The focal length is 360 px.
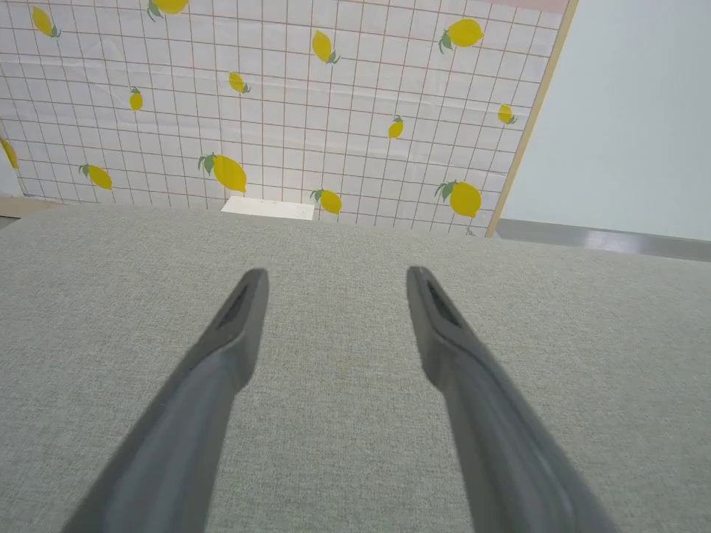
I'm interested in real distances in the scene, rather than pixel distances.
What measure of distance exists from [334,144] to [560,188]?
0.716 metres

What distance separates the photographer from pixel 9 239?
12.71 inches

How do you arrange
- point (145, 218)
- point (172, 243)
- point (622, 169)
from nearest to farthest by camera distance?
point (172, 243) < point (145, 218) < point (622, 169)

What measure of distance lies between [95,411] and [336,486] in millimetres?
140

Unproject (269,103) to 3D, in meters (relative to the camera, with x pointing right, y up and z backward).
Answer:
(-0.194, 0.371, -0.800)

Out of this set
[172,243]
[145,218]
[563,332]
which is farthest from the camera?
[145,218]

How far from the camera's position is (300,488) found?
0.180 meters

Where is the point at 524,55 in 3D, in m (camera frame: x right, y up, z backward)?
(0.352, 0.442, -0.767)

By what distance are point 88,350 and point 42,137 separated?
36.51 inches

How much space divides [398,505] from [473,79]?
2.734 ft

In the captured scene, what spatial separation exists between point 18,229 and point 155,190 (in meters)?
0.620

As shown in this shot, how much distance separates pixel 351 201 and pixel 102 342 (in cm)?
76.2

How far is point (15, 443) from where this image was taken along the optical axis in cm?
17.2

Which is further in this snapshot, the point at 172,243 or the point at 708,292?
the point at 708,292

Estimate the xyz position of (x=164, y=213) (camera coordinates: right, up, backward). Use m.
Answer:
(-0.219, 0.061, -0.400)

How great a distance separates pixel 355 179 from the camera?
0.910 m

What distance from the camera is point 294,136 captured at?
0.844 m

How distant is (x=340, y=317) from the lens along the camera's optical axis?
0.282m

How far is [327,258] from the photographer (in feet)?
1.160

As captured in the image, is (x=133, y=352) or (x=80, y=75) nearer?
(x=133, y=352)

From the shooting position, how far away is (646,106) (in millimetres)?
1001

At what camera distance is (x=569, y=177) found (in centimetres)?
111.2

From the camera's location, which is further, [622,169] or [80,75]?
[622,169]
